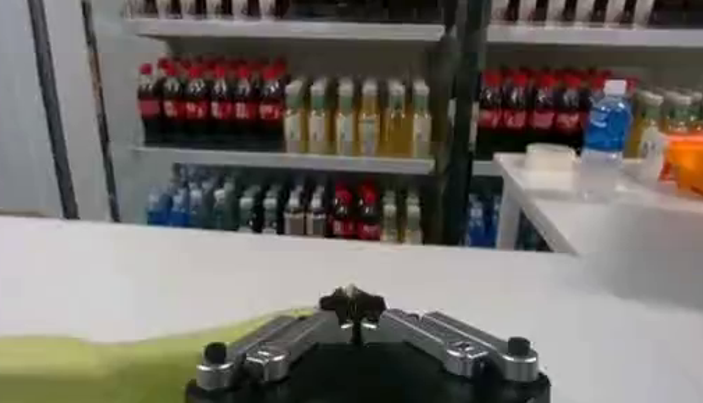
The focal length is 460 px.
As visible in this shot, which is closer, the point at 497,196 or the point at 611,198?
the point at 611,198

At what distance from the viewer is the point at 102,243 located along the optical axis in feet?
1.925

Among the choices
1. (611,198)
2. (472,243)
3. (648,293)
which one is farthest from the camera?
(472,243)

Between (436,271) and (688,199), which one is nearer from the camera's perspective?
(436,271)

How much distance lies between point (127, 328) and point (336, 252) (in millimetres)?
256

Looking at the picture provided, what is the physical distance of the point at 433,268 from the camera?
0.551m

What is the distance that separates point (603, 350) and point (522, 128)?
3.162 ft

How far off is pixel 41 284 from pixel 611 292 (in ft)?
2.052

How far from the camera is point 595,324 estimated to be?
450 millimetres

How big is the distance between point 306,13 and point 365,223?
0.608 meters

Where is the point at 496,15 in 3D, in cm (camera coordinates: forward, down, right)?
(120.6, -48.2, 37.5)

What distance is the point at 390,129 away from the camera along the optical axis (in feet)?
4.242

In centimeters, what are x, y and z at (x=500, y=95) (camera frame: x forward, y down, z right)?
(126.7, -29.0, 40.5)

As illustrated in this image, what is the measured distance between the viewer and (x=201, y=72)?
51.82 inches

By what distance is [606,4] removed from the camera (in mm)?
1204

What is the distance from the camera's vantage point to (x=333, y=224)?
135.9 cm

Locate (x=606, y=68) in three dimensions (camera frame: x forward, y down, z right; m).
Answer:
(1.444, -0.412, 0.791)

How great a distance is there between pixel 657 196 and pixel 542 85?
0.518m

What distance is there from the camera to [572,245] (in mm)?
631

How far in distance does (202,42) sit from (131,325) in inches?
52.46

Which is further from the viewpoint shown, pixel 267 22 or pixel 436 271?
pixel 267 22

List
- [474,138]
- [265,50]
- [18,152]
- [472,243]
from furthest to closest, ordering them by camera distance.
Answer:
[18,152]
[265,50]
[472,243]
[474,138]

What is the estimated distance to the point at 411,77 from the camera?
154.4cm
